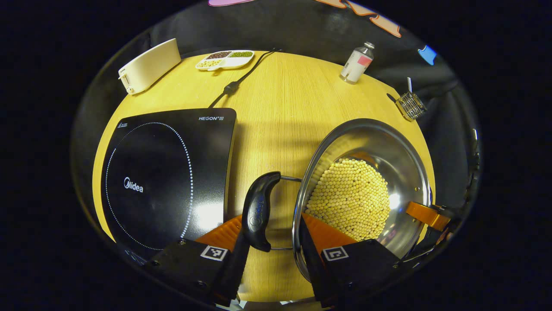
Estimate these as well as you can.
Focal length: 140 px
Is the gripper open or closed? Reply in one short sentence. The gripper is open.
Please tell me the depth of the black induction cooktop located at (164, 172) as seen from the camera. Use inches. Roughly is fine. about 5 in
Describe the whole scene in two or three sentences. A gripper reaches over a light wooden table, seen through a round wide-angle view with dark edges. A black Midea cooktop is on the left, and a shiny metal pot holding many small yellowish balls is on the right. Toward the back are a white container, a divided dish with food-like items, and a small bottle.
What distance separates the steel pot located at (388, 147) from the camera, in inches? Roughly is fine. about 6 in
Need depth of the divided dish located at (224, 59) from the camera. Use inches. Roughly is fine. about 11 in
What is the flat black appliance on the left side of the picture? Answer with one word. Cooktop
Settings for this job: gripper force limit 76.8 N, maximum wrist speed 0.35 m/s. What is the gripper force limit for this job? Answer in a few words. 76.8 N
